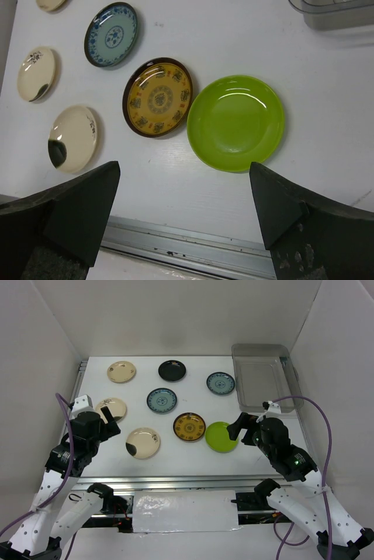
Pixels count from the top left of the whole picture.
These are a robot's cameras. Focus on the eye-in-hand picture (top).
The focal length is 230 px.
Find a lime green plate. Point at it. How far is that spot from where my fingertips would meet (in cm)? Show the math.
Where the fingertips would meet: pixel (183, 167), depth ≈ 14.9 cm
Lime green plate: pixel (236, 122), depth ≈ 36.1 cm
Ahead = object depth − fingertip depth = 36.1 − 14.9 = 21.2 cm
Right of the fingertips ≈ 7.4 cm
Down from the fingertips ≈ -4.5 cm
Straight-line distance = √(ahead² + right² + down²) = √(21.2² + 7.4² + (-4.5)²) = 22.9 cm
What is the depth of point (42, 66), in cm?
59.5
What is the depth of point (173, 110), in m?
0.411
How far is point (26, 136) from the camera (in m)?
0.584
